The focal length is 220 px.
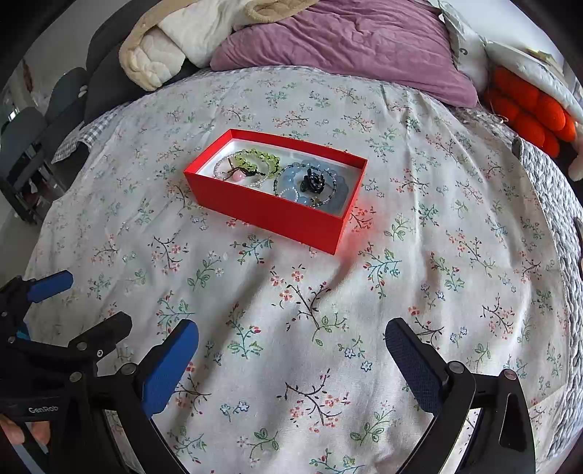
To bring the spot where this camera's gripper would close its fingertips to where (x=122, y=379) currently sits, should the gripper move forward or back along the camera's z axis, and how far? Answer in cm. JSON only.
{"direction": "back", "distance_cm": 7.5}

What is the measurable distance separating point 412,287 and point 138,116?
70.6cm

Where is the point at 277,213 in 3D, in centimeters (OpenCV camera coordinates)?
(-1.3, -4.0, 20.4)

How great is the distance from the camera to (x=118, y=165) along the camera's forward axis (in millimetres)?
330

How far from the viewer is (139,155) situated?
326 millimetres

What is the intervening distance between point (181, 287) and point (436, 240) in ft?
0.932

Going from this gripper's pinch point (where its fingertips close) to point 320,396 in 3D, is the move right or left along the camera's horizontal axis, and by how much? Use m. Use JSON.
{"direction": "right", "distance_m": 0.021}

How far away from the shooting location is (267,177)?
0.733ft

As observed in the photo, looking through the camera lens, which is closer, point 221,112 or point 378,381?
point 378,381

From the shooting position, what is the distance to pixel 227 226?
239 millimetres

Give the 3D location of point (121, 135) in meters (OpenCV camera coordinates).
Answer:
(-0.459, -0.327, 0.404)

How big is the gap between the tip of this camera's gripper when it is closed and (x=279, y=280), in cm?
7.4

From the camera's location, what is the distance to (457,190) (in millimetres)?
254

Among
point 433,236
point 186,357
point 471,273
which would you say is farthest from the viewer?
point 433,236

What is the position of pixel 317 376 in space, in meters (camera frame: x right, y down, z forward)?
(0.020, 0.093, 0.157)

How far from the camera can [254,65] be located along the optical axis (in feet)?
1.543

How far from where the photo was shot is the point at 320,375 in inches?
6.17

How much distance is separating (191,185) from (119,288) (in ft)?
0.488

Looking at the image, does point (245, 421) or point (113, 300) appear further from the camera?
point (113, 300)

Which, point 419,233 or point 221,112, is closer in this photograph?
point 419,233

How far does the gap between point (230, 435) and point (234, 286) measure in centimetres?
13.6

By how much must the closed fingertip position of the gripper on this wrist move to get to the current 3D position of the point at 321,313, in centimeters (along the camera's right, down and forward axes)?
(2.4, 1.3, 6.1)

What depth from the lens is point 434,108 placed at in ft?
1.030

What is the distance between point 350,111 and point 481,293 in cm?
34.8

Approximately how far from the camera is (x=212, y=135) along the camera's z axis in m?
0.324

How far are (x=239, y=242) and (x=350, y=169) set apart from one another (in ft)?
0.461

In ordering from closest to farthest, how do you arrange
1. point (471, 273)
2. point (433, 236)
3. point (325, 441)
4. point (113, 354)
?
point (325, 441) → point (113, 354) → point (471, 273) → point (433, 236)
